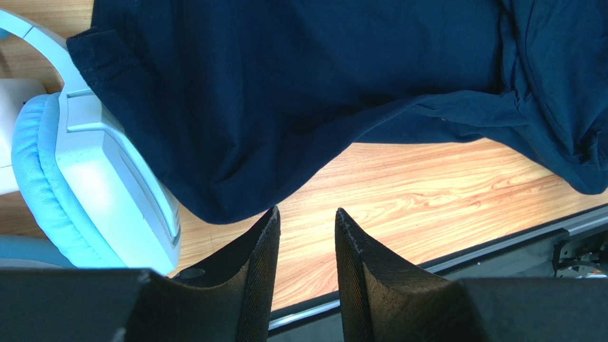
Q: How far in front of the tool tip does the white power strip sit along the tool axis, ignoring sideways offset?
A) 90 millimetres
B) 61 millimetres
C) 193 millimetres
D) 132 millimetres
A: B
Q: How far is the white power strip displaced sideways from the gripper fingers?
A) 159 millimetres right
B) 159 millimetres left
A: B
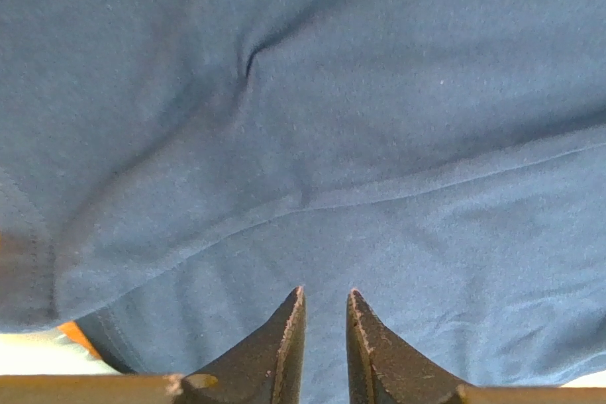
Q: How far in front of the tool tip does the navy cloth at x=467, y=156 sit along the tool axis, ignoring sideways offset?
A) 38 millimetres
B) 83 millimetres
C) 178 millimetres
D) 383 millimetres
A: B
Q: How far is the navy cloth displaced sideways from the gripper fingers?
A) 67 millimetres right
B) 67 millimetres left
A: A
